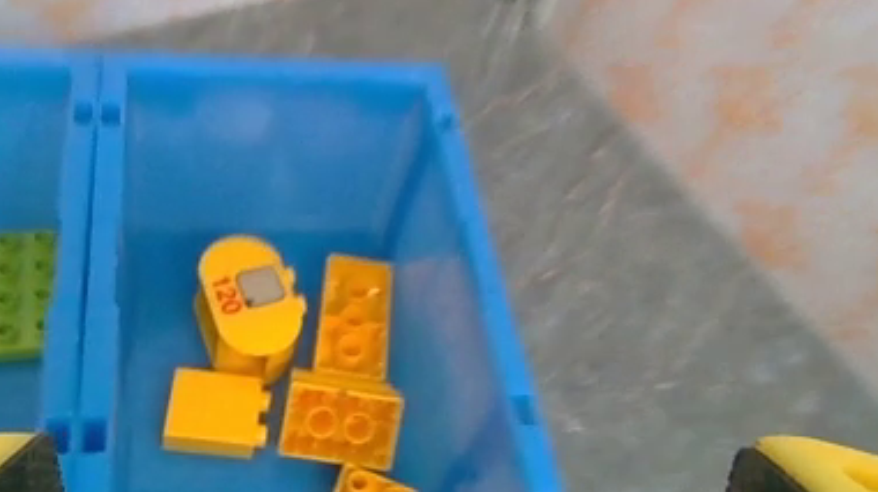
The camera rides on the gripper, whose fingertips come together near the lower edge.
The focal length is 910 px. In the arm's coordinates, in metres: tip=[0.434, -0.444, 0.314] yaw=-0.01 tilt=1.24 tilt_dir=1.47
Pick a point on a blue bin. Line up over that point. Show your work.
Blue bin: pixel (493, 349)
Spot straight below the gripper: below the image
Error right in the image ≈ 0.080 m
Error up in the image ≈ 0.136 m
Image right, in the arm's axes = (cos(yaw), sin(yaw)) = (cos(-0.01), sin(-0.01)) = (1.000, -0.010)
Image up, in the arm's axes = (-sin(yaw), cos(yaw)) = (0.010, 1.000)
Move = error right · image right + error up · image up = 0.080 · (1.000, -0.010) + 0.136 · (0.010, 1.000) = (0.081, 0.135) m
Target = tip + move = (0.434, -0.444) + (0.081, 0.135) = (0.515, -0.309) m
Length of the move = √(0.081² + 0.135²) = 0.157 m
Already lined up (within 0.02 m)? 0.157 ≥ 0.02, so no
